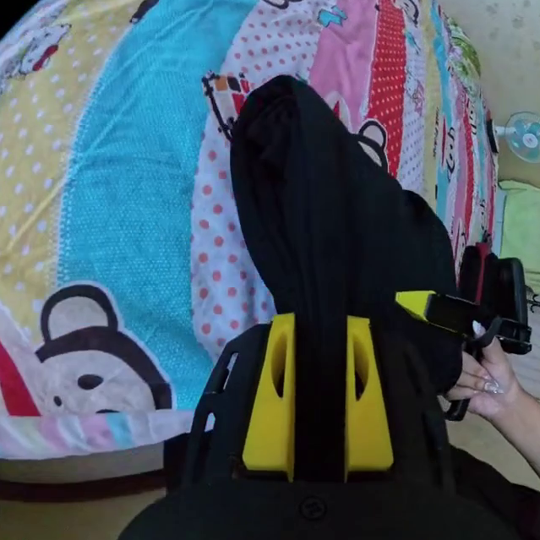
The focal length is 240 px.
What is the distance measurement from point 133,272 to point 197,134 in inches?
4.75

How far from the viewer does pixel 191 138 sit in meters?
0.187

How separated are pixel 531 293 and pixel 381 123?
243.7 centimetres

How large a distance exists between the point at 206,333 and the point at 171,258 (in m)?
0.069

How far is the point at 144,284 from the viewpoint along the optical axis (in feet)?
0.584

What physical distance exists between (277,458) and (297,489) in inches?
0.54

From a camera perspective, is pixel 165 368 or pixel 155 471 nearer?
pixel 165 368

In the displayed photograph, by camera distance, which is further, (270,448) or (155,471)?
(155,471)

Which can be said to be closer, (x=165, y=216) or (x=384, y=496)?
(x=384, y=496)

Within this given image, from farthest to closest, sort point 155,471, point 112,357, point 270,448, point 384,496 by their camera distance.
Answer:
point 155,471 > point 112,357 > point 270,448 > point 384,496

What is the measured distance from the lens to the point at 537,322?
125.4 cm

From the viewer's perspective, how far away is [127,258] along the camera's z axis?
0.561ft

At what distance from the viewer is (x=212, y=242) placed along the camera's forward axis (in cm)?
20.8

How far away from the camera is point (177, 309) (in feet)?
0.627

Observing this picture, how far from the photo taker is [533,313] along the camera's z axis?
1.298 m

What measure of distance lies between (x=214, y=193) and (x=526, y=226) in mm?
2473

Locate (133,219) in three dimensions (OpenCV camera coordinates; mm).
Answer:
(-105, -42, 171)

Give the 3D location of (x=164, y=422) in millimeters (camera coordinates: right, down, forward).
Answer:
(-107, 133, 185)

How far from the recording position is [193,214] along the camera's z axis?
197 mm

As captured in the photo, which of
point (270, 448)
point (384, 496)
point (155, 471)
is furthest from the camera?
point (155, 471)

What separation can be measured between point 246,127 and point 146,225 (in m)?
0.113

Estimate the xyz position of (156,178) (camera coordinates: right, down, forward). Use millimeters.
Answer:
(-91, -74, 178)

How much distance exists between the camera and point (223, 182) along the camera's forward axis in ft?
0.682
